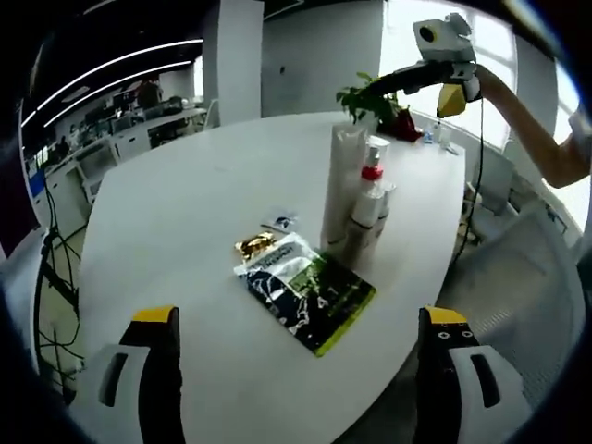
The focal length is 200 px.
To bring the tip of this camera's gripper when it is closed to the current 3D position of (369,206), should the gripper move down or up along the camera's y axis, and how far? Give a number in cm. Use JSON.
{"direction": "up", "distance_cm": 6.7}

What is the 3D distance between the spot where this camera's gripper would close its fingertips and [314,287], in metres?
0.13

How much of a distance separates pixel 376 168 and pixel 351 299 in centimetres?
17.0

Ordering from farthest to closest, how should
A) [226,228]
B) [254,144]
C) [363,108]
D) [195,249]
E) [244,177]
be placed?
[363,108]
[254,144]
[244,177]
[226,228]
[195,249]

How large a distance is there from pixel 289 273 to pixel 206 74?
10.480 ft

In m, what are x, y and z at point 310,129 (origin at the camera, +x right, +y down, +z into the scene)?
(0.051, -0.464, 0.904)

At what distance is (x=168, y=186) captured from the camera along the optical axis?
1.445 ft

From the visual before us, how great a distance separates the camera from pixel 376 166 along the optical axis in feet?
0.77

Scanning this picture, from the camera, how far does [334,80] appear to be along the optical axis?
223.5cm

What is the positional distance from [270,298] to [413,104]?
260.6 cm

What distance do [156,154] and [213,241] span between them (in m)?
0.69

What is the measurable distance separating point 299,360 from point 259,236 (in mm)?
200

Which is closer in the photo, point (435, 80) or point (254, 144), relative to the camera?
point (435, 80)

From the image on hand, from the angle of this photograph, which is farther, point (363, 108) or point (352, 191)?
point (363, 108)

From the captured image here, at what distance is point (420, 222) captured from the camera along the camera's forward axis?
0.36 m

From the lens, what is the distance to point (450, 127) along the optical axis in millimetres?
1547

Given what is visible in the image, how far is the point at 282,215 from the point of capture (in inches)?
14.19

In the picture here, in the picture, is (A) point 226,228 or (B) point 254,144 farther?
(B) point 254,144

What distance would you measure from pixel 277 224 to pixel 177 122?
3.28 metres

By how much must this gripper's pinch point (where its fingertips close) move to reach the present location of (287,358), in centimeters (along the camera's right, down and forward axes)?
(-1.1, 9.6, 4.9)

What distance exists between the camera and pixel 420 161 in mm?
684

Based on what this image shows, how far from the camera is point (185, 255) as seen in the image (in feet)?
0.89

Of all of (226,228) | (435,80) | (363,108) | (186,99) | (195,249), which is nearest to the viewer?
(435,80)

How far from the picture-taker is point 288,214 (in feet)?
1.19

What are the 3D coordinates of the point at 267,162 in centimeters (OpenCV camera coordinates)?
(-9.5, -17.3, 54.9)

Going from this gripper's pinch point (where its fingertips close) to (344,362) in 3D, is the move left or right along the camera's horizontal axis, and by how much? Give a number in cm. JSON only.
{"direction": "right", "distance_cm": 5.1}

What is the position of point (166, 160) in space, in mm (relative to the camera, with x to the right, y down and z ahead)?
(-507, -234, 594)
